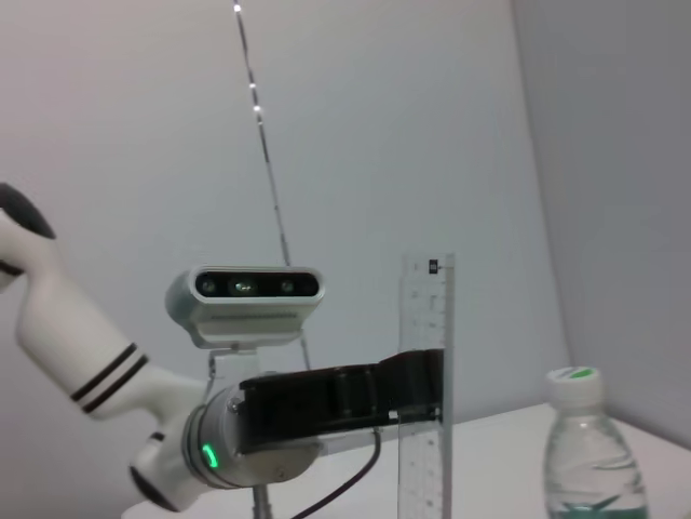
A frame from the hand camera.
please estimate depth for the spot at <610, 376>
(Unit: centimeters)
83.4
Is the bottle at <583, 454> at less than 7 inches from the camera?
No
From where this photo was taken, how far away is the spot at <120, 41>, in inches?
31.4
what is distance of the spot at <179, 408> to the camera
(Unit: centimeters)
45.7
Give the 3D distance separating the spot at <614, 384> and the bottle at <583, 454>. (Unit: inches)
18.8
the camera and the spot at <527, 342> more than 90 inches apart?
No
